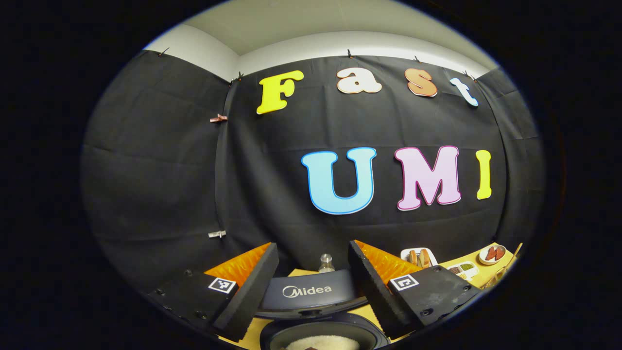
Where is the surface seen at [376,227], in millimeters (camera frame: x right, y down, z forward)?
(270, 227, 567)

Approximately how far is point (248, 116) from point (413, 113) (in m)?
0.876

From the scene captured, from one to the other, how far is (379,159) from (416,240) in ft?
1.434

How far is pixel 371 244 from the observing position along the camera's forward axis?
1.849 ft

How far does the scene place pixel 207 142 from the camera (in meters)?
0.690

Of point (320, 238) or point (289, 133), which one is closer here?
point (320, 238)

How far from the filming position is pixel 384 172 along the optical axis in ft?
1.914

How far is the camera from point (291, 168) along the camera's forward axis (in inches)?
27.26

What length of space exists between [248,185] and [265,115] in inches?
17.00

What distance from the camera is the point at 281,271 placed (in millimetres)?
647

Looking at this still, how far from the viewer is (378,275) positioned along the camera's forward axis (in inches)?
2.84

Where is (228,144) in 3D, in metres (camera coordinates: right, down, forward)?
(-0.465, -0.221, 0.773)

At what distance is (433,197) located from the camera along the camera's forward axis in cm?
50.8

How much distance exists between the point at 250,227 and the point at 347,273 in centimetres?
69.9

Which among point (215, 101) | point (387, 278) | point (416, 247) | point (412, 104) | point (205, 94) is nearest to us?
point (387, 278)

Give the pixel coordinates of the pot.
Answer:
(323, 341)

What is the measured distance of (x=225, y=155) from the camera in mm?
758
